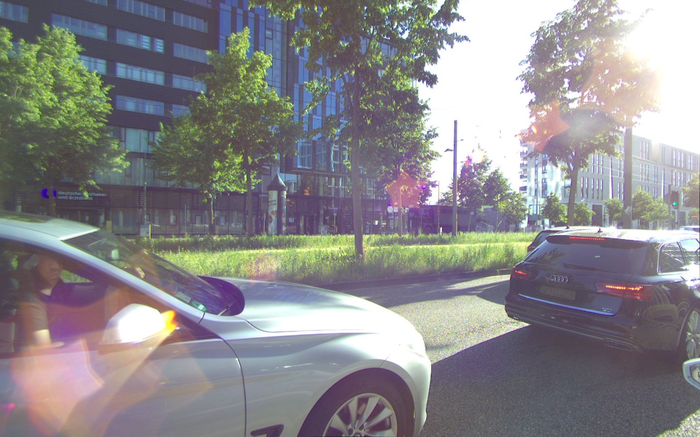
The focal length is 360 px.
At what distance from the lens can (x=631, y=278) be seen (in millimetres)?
3772

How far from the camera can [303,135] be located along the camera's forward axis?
9.00m

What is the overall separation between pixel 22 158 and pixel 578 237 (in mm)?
30045

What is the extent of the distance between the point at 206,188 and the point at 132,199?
15718 millimetres

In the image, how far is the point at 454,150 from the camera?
1056 inches

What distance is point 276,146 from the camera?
18.9m

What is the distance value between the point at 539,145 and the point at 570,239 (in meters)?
11.2

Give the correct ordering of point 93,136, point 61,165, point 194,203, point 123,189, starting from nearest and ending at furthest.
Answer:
point 61,165, point 93,136, point 123,189, point 194,203

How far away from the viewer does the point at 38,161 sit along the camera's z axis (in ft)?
85.7

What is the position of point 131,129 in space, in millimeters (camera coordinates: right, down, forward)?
(-23381, -9325, 37917)

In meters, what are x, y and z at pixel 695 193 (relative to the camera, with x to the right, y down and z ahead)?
(49.54, -3.83, 51.92)

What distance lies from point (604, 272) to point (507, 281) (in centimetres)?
118

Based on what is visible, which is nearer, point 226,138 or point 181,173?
point 226,138

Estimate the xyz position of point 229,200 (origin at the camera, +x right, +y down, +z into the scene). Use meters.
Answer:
(-14.77, -2.38, 43.17)

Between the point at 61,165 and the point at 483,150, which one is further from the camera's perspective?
the point at 483,150

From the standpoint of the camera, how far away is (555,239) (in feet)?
15.5

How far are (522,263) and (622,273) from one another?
3.89ft

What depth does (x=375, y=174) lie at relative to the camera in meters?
21.9

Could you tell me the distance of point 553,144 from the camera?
13474 millimetres

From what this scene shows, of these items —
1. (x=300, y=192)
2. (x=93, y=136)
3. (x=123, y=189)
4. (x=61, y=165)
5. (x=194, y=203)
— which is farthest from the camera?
(x=300, y=192)

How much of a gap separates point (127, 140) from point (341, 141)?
124ft

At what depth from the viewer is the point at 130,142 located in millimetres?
37845
